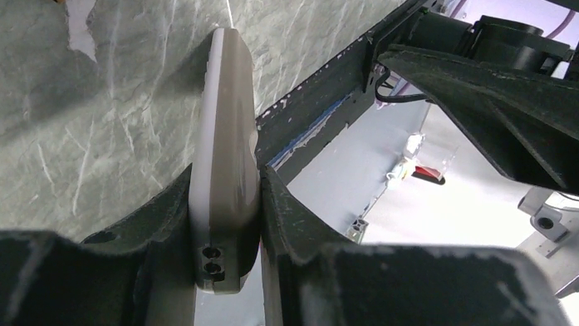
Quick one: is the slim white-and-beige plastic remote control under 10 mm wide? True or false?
False.
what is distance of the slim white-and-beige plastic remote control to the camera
117 mm.
